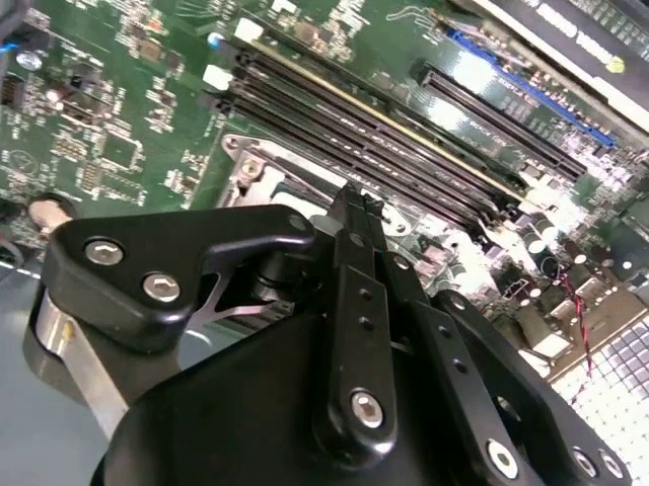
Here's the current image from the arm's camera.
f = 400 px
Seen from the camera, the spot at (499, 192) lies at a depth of 19.2 centimeters.
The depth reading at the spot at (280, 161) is 18.7 centimeters.
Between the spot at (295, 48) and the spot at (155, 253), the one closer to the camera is the spot at (155, 253).
